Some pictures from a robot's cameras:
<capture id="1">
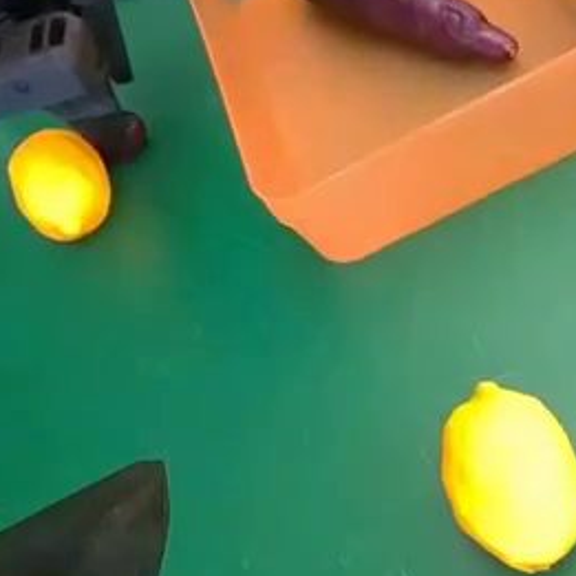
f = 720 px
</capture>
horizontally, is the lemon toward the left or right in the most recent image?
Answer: right
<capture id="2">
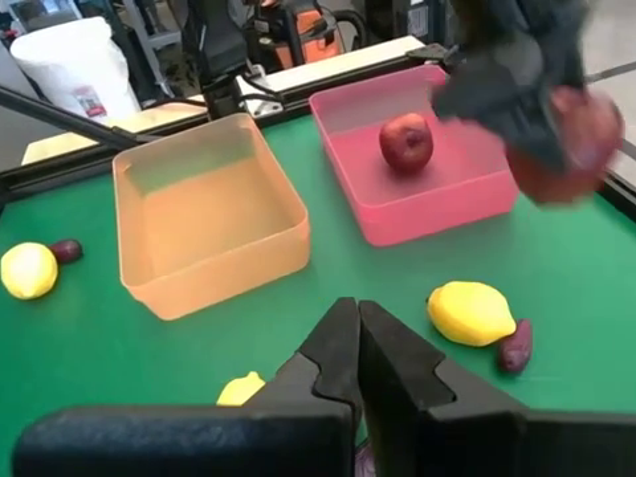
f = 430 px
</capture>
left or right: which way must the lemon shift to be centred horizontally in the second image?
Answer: right
